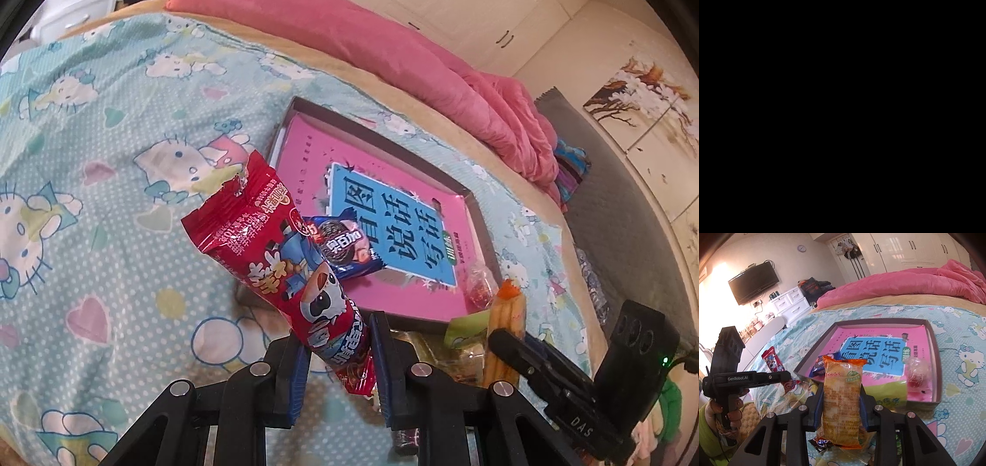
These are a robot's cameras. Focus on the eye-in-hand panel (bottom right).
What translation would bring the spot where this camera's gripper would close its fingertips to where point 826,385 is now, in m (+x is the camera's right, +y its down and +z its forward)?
(-0.015, -0.010, -0.025)

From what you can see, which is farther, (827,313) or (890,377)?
(827,313)

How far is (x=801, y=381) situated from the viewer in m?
0.269

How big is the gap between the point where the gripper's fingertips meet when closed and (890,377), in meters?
0.103

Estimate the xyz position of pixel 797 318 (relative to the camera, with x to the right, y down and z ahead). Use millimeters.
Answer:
(-627, -566, 1400)

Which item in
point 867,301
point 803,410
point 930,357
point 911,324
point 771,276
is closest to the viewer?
point 803,410

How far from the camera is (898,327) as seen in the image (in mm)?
272

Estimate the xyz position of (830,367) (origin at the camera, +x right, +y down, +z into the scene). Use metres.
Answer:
(-0.011, 0.009, 0.111)

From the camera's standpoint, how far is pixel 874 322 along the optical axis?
307 millimetres

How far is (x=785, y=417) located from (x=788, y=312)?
156.5cm

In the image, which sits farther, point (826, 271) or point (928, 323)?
point (826, 271)

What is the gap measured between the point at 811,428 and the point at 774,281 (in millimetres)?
1979

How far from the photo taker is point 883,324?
295 millimetres

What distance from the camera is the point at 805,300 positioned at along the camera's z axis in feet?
4.864

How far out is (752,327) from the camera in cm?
109.7

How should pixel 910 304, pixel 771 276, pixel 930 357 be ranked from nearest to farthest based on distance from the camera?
1. pixel 930 357
2. pixel 910 304
3. pixel 771 276

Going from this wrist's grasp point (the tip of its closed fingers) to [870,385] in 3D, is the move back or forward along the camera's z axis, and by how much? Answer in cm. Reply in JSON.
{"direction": "forward", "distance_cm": 6.0}

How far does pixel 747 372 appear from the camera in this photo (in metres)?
0.109

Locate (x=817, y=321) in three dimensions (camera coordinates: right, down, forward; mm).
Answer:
(-122, -196, 543)

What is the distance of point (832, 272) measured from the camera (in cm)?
228.9

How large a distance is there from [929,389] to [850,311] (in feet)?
1.475

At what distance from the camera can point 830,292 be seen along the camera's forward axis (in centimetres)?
83.1

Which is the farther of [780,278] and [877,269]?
[877,269]

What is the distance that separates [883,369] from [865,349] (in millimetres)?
75

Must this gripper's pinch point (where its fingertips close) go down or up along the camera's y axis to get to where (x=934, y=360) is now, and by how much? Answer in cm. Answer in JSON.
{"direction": "up", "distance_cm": 3.2}

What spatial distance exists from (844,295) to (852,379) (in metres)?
0.649

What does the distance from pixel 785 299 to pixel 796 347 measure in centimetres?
125.2
